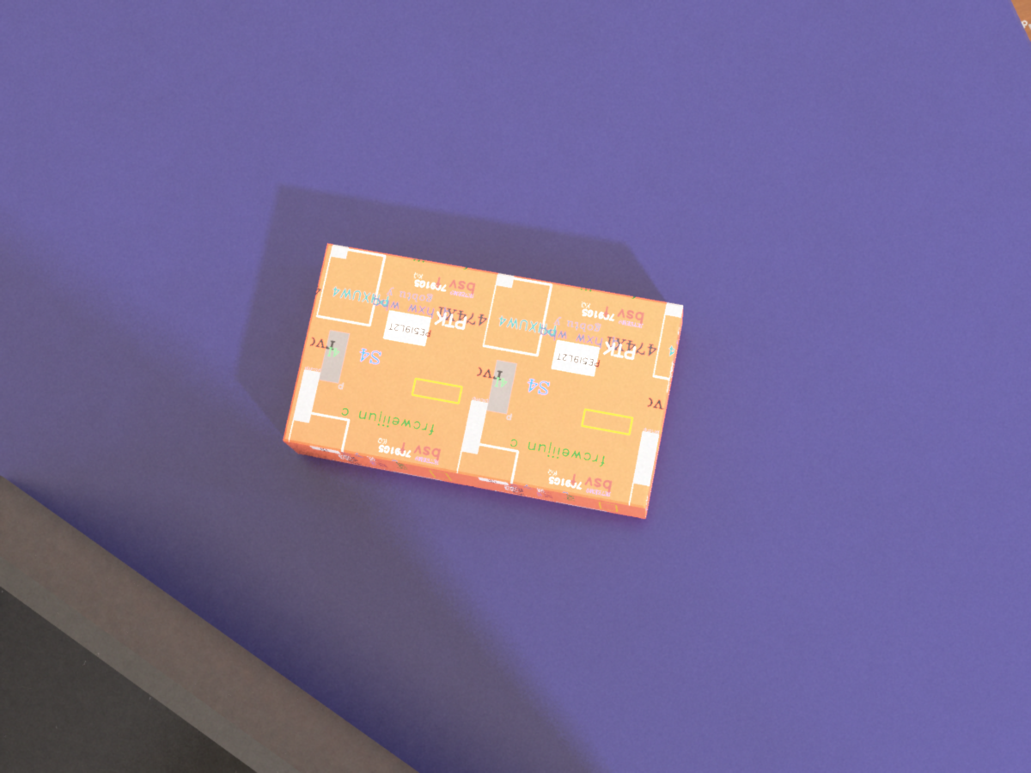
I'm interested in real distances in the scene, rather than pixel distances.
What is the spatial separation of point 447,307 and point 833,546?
6.93 inches

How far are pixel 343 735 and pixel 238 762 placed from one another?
7.6 centimetres

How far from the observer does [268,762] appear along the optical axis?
1.547 feet

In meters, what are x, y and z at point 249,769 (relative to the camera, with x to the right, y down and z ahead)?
(-0.102, 0.147, 0.687)

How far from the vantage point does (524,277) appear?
0.691 m

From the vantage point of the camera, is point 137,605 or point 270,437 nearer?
point 137,605

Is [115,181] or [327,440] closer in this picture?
[327,440]

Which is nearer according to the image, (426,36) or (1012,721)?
(1012,721)

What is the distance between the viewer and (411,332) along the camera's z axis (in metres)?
0.689

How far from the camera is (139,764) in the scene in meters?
0.690

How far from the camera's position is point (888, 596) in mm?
686

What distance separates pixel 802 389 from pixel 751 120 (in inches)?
4.48

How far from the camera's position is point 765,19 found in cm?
73.7

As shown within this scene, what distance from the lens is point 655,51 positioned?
0.738m

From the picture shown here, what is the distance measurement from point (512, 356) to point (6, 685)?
0.237 metres

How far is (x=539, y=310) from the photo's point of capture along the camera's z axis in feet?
2.253

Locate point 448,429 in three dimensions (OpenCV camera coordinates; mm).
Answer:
(-26, 17, 680)
